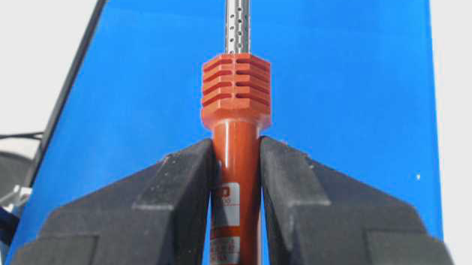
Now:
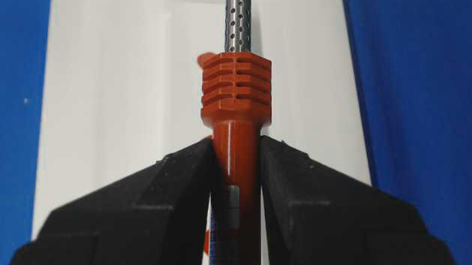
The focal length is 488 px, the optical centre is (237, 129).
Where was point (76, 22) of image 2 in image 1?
[469, 66]
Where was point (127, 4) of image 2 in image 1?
out of view
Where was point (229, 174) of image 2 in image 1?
moved
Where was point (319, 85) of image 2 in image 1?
out of view
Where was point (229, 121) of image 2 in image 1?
moved
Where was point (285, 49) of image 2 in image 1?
out of view
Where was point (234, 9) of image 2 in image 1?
moved
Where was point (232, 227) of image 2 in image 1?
moved
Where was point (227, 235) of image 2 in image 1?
moved
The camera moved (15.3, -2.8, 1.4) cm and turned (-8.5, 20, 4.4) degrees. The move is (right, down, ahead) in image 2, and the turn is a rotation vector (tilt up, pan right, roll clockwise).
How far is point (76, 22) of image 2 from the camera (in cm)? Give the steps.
Match in image 1: (469, 66)
Lens distortion: small
Without the rotation = (469, 66) rotated by (8.5, -20, -4.4) degrees = (280, -11)
Parallax in x = 280 - 76 = 204 px
Pixels from centre = 280 - 237 = 43 px
Depth = (focal length * move right - pixels from centre * move ahead) / parallax = (488 * 15.3 - 43 * 1.4) / 204 = (7466.4 - 60.2) / 204 = 7406.2 / 204 = 36.3 cm
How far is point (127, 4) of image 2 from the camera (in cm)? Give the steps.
Match in image 1: out of view, so can't triangulate
Depth by eye: about 37.3 cm
